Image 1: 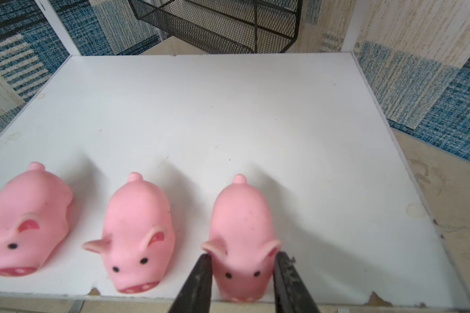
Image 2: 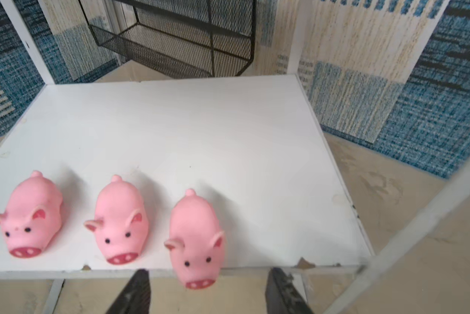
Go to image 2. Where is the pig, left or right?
Left.
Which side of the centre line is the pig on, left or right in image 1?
Left.
